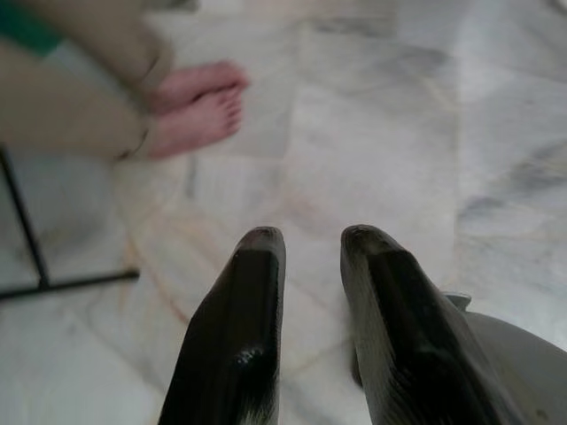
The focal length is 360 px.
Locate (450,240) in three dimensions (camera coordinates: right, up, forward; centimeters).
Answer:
(28.9, -5.5, 63.8)

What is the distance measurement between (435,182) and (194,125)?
467 mm

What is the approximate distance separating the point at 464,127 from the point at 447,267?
27.9cm

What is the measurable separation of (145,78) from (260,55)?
266 millimetres

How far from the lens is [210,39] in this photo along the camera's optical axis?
0.810 meters

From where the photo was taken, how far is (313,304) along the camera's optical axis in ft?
2.097

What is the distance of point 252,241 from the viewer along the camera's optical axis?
0.265ft

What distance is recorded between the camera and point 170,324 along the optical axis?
0.677 m

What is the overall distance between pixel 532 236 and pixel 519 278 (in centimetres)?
7.8

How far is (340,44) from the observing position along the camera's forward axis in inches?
31.12

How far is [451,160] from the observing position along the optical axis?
675 mm

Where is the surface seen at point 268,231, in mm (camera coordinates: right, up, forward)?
(-5, -6, 90)

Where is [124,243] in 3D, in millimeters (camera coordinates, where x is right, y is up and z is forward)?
(-338, -70, 745)

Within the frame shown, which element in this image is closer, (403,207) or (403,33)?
(403,207)

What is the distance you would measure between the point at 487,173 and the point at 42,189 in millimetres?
956

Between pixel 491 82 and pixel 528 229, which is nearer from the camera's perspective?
pixel 528 229

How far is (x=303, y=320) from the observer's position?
63.5 centimetres

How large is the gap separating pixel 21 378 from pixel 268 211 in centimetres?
64.4

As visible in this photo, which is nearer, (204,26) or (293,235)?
(293,235)

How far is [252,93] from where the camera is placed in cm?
75.3

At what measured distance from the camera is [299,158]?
2.305ft
